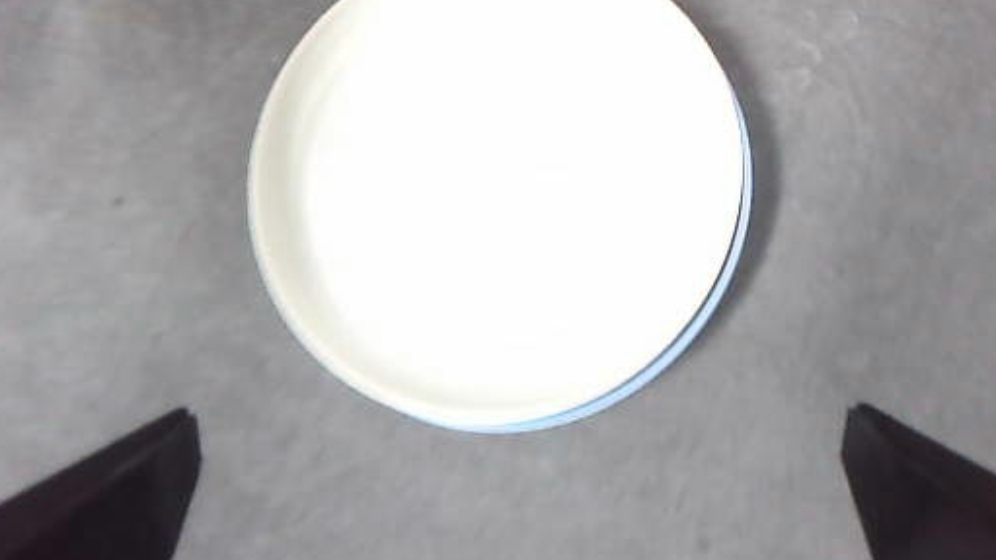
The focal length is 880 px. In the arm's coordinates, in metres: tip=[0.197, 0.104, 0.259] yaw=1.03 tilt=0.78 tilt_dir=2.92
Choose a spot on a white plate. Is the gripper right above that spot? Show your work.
White plate: pixel (501, 168)
Going straight down, the gripper lands at: (698, 512)
Gap right in the image ≈ -0.075 m
Gap up in the image ≈ 0.145 m
Image right, in the arm's axes = (cos(yaw), sin(yaw)) = (cos(1.03), sin(1.03)) = (0.515, 0.857)
Image up, in the arm's axes = (-sin(yaw), cos(yaw)) = (-0.857, 0.515)
Move = gap right × image right + gap up × image up = -0.075 × (0.515, 0.857) + 0.145 × (-0.857, 0.515) = (-0.163, 0.010) m
Target = tip + move = (0.197, 0.104) + (-0.163, 0.010) = (0.034, 0.114) m
Length of the move = √((-0.163)² + 0.010²) = 0.163 m
Lined up (within 0.02 m)? 0.163 ≥ 0.02, so no
